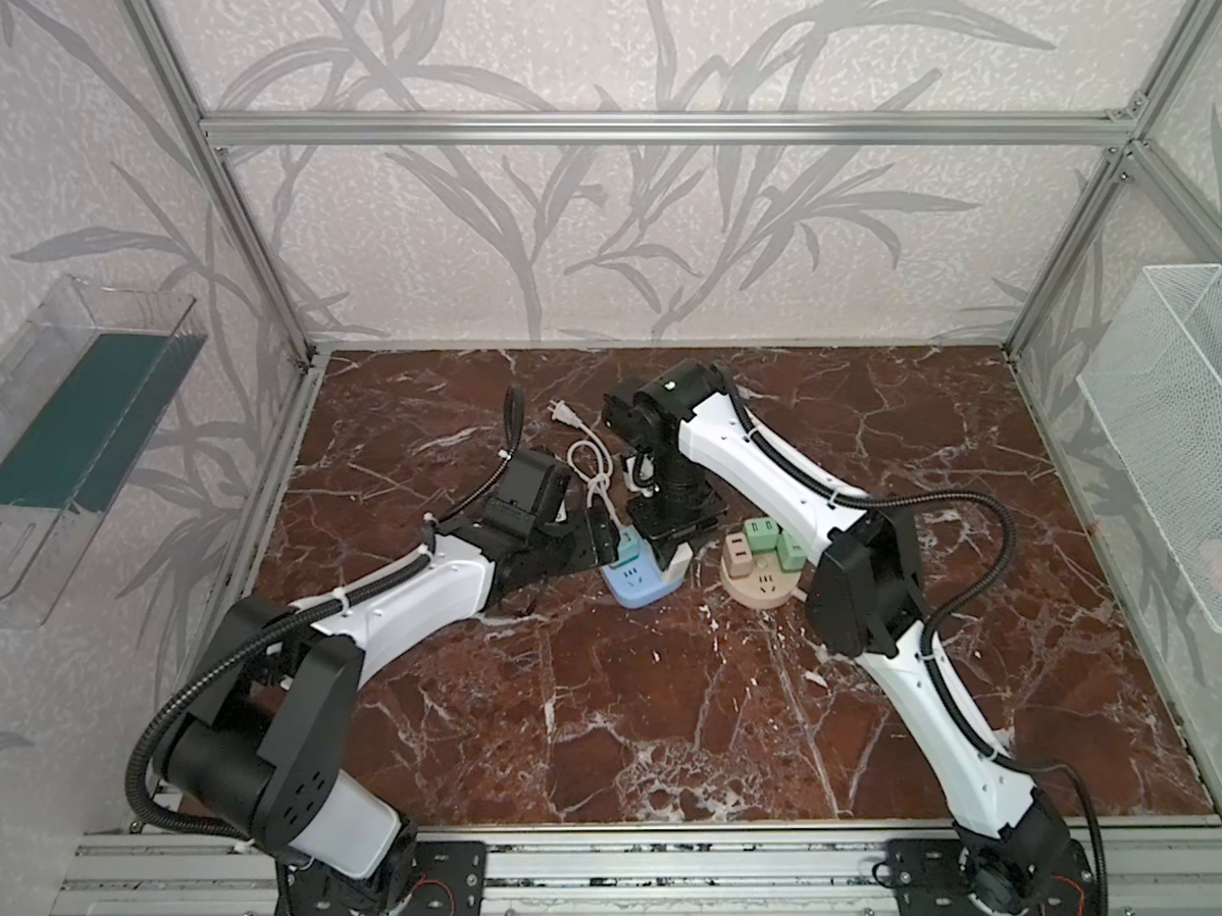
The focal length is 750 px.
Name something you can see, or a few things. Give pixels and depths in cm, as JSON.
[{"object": "aluminium front rail", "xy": [450, 884], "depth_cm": 74.6}]
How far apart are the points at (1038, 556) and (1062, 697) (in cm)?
18.8
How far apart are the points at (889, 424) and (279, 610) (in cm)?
92.2
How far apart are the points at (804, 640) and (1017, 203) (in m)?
0.700
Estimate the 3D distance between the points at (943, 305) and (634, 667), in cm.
77.6
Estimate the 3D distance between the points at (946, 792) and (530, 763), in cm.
42.6
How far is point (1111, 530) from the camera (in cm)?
106.0
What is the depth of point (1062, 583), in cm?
97.4
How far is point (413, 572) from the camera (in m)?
0.577
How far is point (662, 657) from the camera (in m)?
0.906
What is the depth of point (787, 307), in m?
1.237
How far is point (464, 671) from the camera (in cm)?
89.4
